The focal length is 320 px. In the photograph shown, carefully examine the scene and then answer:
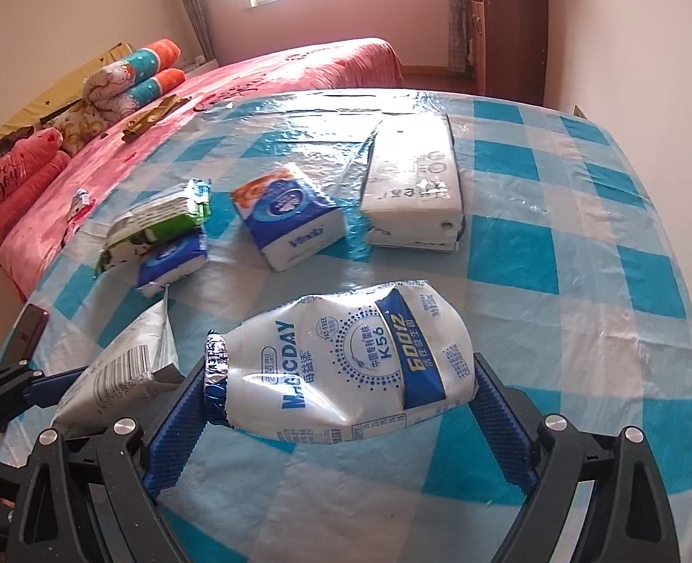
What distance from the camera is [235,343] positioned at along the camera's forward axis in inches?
4.10

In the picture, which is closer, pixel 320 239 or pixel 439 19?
pixel 320 239

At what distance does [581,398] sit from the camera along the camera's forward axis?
0.366ft

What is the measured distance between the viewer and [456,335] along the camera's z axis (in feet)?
0.34

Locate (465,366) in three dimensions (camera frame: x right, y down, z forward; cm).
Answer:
(4.0, 2.8, 9.7)

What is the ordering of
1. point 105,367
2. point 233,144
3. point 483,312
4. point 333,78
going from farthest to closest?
point 333,78, point 233,144, point 483,312, point 105,367

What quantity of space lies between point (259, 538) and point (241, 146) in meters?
0.34

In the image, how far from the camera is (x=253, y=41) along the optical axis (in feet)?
7.13

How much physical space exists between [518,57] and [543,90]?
0.679 ft

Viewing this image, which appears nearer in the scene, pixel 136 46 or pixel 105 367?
pixel 105 367

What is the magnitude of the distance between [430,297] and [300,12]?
2907mm

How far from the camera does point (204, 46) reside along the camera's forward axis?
7.082 ft

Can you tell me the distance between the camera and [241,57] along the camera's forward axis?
2.31 metres

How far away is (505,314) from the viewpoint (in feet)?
0.48

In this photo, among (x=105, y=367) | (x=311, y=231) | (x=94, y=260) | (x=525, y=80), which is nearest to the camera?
(x=105, y=367)

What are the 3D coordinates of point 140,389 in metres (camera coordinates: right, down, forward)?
(-0.079, 0.042, 0.098)

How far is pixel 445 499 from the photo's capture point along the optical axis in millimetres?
100

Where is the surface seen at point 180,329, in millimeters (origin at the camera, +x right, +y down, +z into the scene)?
(-101, 29, 172)

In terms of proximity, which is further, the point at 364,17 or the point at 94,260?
the point at 364,17

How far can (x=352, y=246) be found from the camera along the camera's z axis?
19.1 cm

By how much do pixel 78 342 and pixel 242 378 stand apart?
194 mm
